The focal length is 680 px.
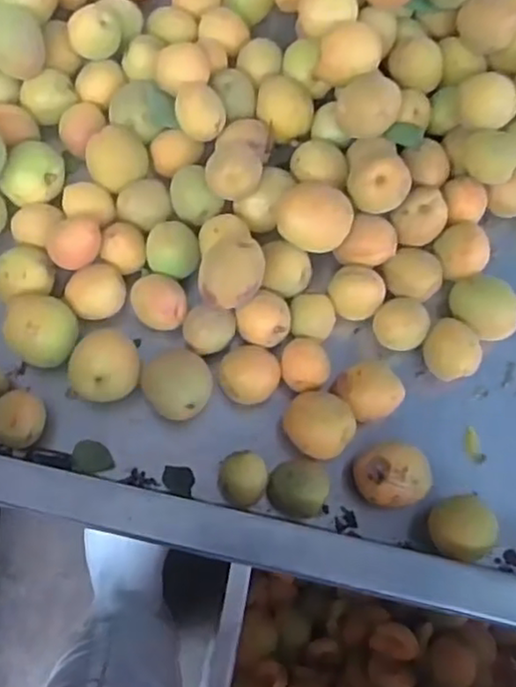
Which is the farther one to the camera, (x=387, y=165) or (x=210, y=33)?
(x=210, y=33)

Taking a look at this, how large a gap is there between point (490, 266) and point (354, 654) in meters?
0.400

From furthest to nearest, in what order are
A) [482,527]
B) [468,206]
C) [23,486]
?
[468,206], [482,527], [23,486]

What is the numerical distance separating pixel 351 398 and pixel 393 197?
0.416 feet

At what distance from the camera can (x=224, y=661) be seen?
0.520 meters

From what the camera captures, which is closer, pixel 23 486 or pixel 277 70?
pixel 23 486

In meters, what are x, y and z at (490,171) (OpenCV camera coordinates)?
(0.144, -0.107, 0.464)

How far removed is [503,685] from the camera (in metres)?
0.638

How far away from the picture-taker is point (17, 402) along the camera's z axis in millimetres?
396

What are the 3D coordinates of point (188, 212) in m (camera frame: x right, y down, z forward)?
(-0.049, -0.085, 0.456)

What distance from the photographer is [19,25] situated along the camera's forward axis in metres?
0.449

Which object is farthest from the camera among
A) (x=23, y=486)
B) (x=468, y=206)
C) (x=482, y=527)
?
(x=468, y=206)

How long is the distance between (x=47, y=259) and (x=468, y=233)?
268mm

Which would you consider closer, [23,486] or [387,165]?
[23,486]

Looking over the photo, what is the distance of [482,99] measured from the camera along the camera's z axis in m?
0.459

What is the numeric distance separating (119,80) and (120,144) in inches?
2.12

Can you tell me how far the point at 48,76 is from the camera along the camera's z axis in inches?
18.29

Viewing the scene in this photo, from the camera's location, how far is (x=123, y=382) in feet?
1.349

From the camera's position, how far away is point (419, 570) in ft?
1.281

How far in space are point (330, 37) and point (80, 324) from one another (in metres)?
0.243

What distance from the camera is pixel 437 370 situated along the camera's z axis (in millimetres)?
448

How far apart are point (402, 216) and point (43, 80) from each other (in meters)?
0.259

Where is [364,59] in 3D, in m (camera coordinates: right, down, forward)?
(0.063, -0.177, 0.453)
